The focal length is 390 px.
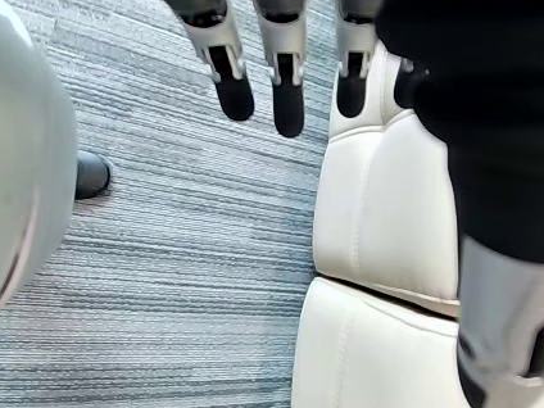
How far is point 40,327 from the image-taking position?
551 millimetres

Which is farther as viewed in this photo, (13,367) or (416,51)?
(13,367)

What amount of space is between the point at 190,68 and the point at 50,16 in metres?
0.183

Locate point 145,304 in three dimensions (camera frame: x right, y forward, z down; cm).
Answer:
(-17.8, 59.5, 14.4)

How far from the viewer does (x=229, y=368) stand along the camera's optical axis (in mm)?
634

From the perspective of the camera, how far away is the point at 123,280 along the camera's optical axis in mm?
587

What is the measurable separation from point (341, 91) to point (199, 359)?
54.8 centimetres

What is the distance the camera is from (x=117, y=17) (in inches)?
23.28

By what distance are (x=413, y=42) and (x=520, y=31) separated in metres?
0.017

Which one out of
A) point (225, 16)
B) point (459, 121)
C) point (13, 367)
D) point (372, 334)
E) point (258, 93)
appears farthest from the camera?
point (258, 93)

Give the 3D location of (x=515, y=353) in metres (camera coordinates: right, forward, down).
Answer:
(0.049, 0.073, 0.030)

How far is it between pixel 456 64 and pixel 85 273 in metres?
0.596

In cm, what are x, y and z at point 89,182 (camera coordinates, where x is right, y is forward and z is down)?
(-24.3, 56.6, -3.0)

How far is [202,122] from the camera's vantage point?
2.052 feet

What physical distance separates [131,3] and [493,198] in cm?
65.6

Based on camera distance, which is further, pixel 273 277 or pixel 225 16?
pixel 273 277

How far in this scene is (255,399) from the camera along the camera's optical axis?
0.645 meters

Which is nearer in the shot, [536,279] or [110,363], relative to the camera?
[536,279]

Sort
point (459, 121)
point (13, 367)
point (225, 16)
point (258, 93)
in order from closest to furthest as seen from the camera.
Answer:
point (459, 121) → point (225, 16) → point (13, 367) → point (258, 93)

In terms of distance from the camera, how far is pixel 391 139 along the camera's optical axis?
16.99 inches

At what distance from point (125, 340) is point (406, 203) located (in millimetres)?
438

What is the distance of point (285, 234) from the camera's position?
67.0 cm

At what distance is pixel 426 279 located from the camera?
36.2 cm
